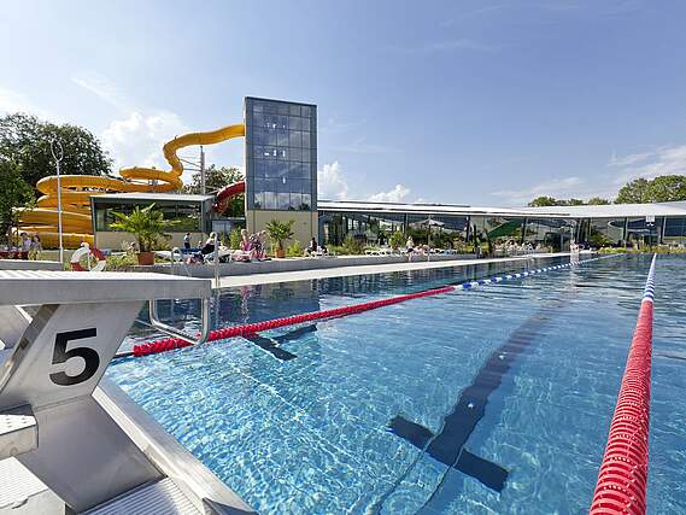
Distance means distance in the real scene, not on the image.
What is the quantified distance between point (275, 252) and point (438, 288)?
8.77 metres

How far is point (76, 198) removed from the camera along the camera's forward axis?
2467cm

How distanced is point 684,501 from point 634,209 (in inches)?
1865

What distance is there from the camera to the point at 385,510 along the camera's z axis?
2.39 m

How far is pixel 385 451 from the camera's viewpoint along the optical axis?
301 centimetres

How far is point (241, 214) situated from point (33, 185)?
19219mm

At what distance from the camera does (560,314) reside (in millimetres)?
8129

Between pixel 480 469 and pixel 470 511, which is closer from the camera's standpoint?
pixel 470 511

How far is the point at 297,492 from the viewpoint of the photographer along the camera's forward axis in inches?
101

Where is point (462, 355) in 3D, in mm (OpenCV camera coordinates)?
(1816, 1485, 5413)

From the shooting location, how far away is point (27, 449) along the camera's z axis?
1.40m

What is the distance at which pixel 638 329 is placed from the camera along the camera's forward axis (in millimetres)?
5740

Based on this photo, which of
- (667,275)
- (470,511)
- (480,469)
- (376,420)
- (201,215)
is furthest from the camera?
(201,215)

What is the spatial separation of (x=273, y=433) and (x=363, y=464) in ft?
2.96

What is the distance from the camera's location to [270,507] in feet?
7.95

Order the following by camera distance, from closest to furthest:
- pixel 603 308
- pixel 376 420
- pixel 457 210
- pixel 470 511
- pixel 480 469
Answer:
pixel 470 511
pixel 480 469
pixel 376 420
pixel 603 308
pixel 457 210

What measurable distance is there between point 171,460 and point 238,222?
24.8 meters

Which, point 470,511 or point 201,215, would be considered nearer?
point 470,511

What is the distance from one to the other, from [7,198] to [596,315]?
22.3 metres

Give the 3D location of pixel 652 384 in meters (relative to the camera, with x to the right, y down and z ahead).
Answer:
(3.78, 1.54, 4.31)

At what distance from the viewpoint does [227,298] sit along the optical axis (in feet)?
30.1

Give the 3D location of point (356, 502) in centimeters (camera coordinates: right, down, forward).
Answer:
(9, 168, 245)

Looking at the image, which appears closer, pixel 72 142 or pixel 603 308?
pixel 603 308
